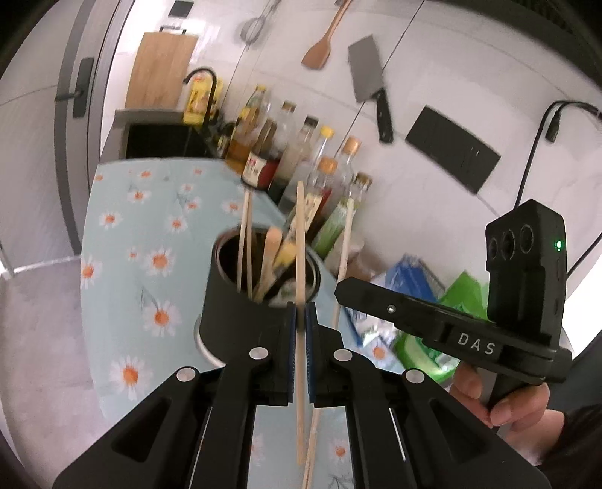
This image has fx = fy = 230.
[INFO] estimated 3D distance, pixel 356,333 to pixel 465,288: 8.5 inches
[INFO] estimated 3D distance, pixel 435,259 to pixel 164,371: 18.6 inches
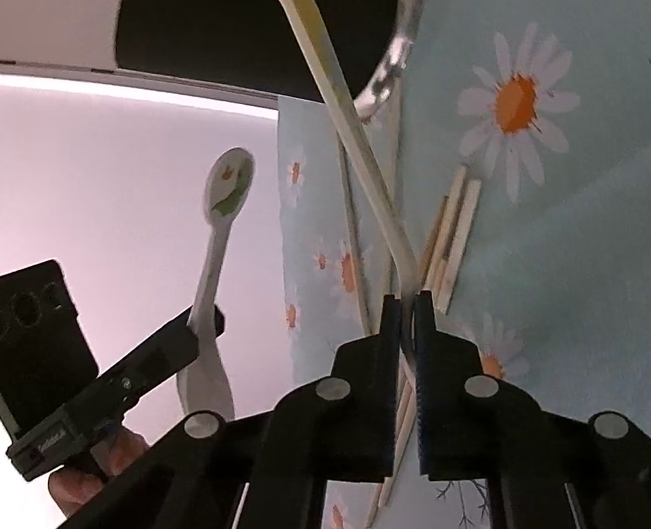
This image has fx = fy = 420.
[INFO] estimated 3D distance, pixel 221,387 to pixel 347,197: 5.8 inches
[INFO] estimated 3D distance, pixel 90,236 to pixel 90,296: 8.6 inches
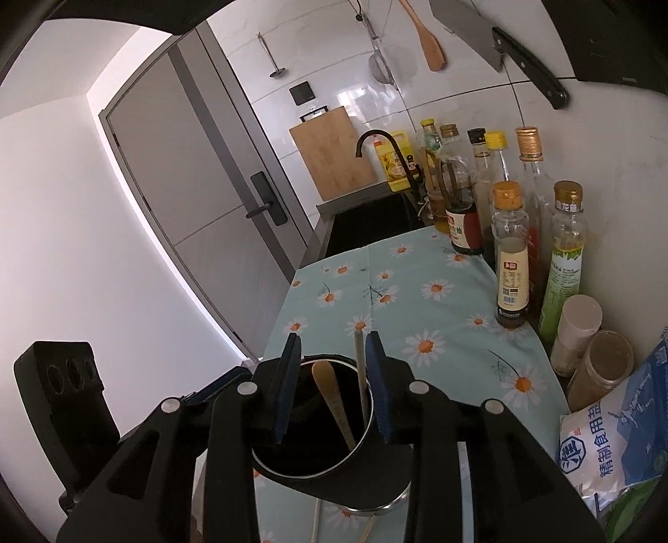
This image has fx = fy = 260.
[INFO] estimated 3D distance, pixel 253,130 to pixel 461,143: 37.0 inches
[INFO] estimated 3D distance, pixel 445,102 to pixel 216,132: 40.0 inches
